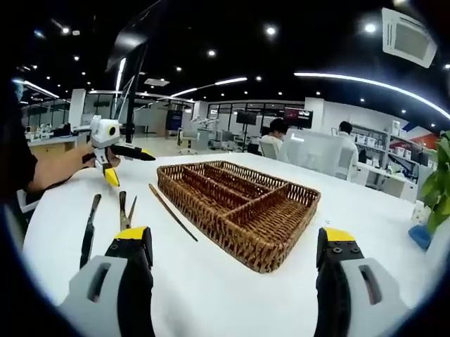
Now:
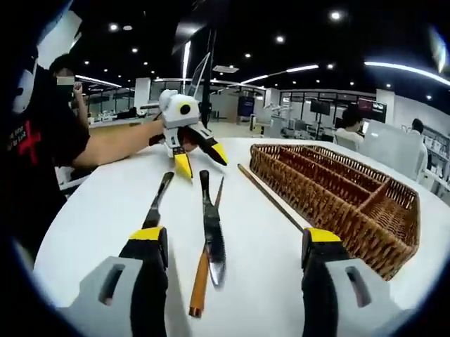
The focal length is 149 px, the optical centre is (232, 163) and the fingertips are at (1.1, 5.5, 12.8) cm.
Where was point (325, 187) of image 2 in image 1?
[216, 198]
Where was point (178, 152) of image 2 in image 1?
[107, 166]
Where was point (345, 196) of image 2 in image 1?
[231, 205]
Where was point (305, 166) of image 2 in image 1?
[201, 182]
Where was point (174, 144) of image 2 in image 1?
[103, 161]
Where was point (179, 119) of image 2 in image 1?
[107, 140]
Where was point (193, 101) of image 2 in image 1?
[118, 124]
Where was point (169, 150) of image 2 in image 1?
[99, 166]
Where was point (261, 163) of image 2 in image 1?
[164, 183]
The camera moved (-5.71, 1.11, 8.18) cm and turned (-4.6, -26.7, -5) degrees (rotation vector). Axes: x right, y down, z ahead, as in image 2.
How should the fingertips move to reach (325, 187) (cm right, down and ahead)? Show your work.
Match in image 1: (216, 198)
Lens distortion: too large to triangulate
Depth by eye ~ 22.5 cm
Right of the camera ~ 16.5 cm
Down from the camera ~ 4.2 cm
Offset = (right, down, depth) - fingertips = (16.5, 4.2, 22.5) - (1.1, 5.5, 12.8) = (15.4, -1.3, 9.7) cm
Between the fingers? no
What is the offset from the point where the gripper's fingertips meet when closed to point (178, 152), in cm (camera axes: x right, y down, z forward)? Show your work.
Match in image 1: (107, 166)
Lens distortion: too large to triangulate
Depth by eye ~ 27.4 cm
Right of the camera ~ -10.4 cm
Down from the camera ~ -2.2 cm
Offset = (right, down, depth) - fingertips = (-10.4, -2.2, 27.4) - (1.1, 5.5, 12.8) = (-11.5, -7.7, 14.6) cm
Between the fingers? no
